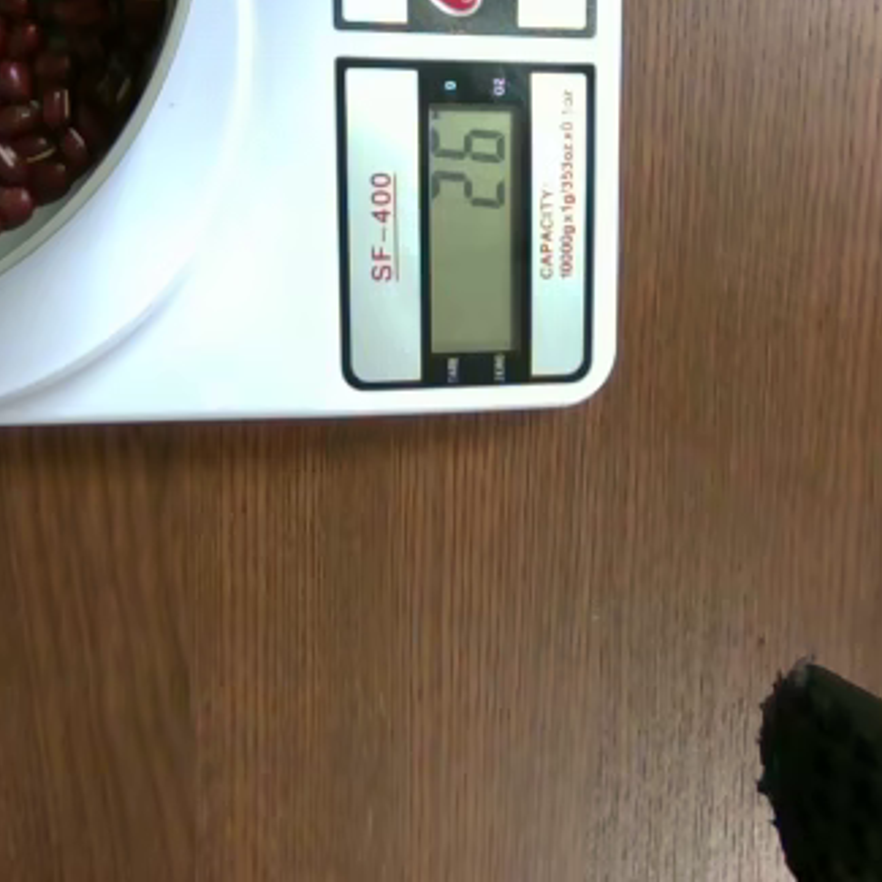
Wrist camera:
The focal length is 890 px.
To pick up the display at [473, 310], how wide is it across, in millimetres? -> Best guess: 18 millimetres.
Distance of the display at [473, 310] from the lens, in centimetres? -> I'd say 19.2 centimetres.
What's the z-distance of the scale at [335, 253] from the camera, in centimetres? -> The scale at [335, 253] sits about 18.5 centimetres away.
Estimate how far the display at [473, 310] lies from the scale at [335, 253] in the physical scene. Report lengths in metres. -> Just about 0.033 metres.
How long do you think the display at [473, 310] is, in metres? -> Approximately 0.052 metres.
